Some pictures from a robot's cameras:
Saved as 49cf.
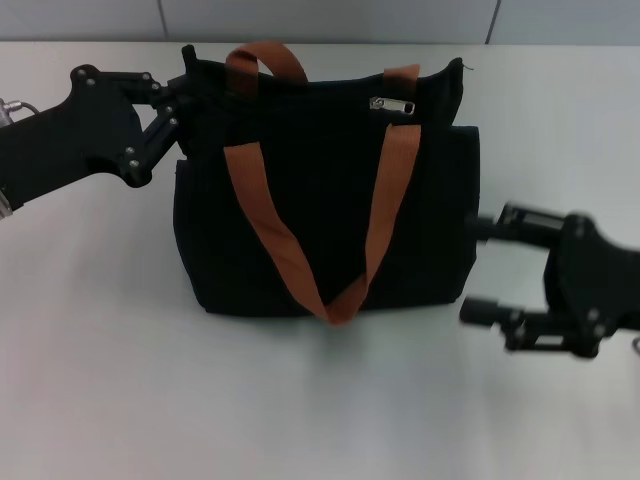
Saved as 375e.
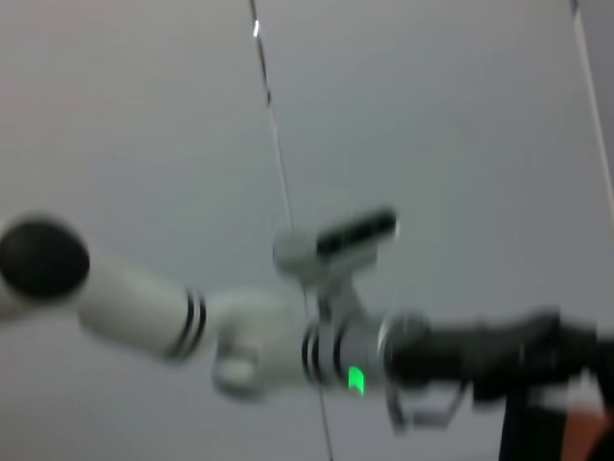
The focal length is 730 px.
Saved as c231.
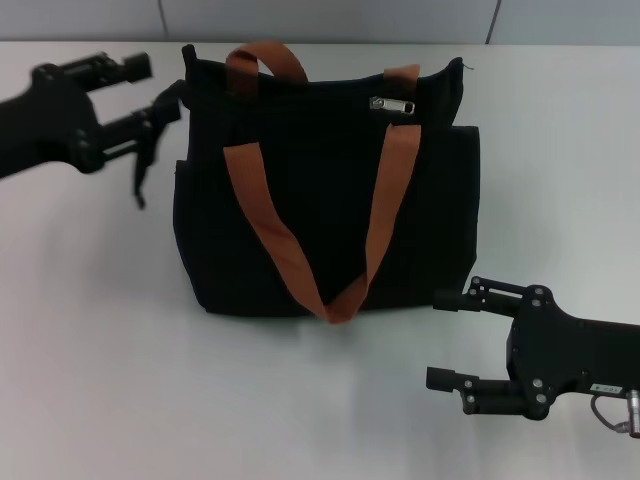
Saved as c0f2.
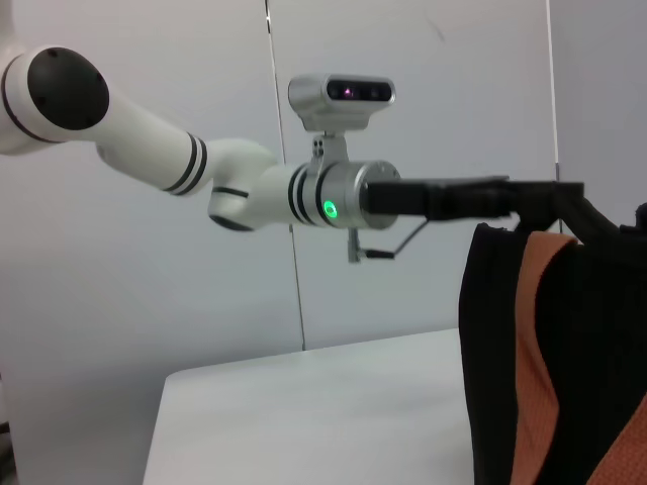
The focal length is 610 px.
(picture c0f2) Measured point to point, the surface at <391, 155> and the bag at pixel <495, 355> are 63cm apart.
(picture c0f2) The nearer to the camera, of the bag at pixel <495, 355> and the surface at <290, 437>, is the bag at pixel <495, 355>.
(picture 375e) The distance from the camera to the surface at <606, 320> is 93cm.
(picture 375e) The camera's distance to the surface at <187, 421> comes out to 87cm.
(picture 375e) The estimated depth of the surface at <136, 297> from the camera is 54cm.
